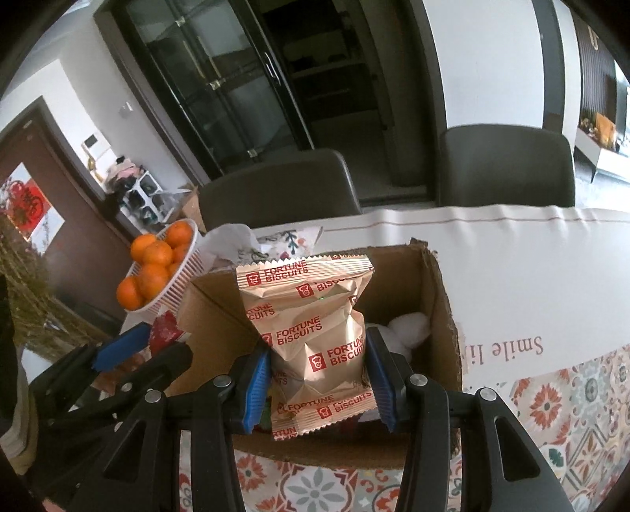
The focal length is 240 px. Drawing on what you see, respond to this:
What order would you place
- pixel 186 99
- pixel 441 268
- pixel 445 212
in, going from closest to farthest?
pixel 441 268 → pixel 445 212 → pixel 186 99

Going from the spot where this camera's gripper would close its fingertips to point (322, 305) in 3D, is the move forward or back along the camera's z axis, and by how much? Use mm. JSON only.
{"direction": "back", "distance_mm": 27}

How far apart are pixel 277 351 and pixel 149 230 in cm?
200.5

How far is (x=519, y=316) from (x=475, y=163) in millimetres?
286

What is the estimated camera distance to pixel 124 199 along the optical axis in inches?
51.19

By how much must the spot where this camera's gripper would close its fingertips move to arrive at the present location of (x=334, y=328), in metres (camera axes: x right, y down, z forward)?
(0.005, -0.013, -0.033)

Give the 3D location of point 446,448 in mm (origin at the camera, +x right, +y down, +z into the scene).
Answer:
(33, 45, 43)

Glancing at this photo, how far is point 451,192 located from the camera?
38.6 centimetres

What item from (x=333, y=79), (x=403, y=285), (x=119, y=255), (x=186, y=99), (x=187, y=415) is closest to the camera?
(x=187, y=415)

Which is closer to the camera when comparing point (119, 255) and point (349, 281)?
point (349, 281)

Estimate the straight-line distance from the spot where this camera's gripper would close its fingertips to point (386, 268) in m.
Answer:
0.091

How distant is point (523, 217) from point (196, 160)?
171.3 cm

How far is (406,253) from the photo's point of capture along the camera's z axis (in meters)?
0.175

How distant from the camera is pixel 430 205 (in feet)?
4.412

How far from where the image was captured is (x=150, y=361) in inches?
4.09

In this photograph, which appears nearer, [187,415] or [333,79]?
[187,415]

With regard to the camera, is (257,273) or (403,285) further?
(403,285)

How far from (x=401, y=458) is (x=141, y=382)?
141 millimetres

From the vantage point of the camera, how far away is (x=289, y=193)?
450 mm

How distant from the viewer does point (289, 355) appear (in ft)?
0.309

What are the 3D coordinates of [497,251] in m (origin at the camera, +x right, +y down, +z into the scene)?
(0.272, -0.030, 0.295)

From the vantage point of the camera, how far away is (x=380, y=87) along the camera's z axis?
1.007 metres

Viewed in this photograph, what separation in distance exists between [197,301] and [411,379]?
23.0 cm

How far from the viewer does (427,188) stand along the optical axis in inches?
56.84

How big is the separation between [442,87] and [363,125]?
1.828 metres

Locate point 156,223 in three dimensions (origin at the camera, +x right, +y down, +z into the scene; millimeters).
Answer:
(-1174, -350, 1456)

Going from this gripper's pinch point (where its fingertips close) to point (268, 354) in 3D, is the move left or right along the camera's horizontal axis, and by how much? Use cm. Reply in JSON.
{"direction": "left", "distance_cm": 2.3}
